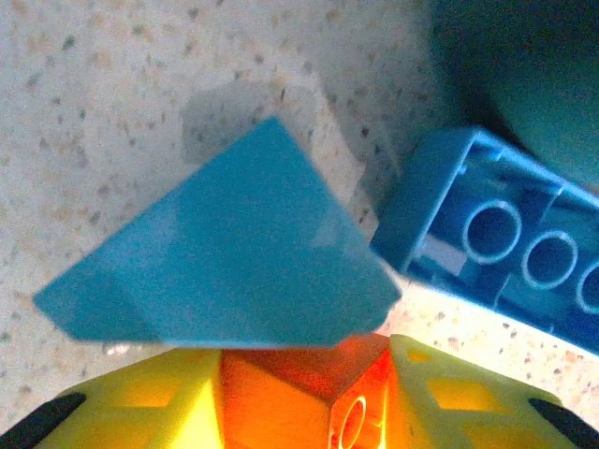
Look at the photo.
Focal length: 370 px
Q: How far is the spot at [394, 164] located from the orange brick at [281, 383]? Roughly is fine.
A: 0.06 metres
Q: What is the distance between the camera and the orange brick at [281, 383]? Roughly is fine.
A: 0.07 metres
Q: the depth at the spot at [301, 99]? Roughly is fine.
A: 0.08 metres
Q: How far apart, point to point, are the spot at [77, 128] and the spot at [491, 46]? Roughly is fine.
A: 0.09 metres
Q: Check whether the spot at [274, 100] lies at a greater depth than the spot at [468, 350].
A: No
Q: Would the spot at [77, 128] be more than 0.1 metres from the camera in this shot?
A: No
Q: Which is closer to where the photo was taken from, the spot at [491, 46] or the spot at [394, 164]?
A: The spot at [491, 46]
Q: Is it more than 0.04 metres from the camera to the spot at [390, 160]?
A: Yes
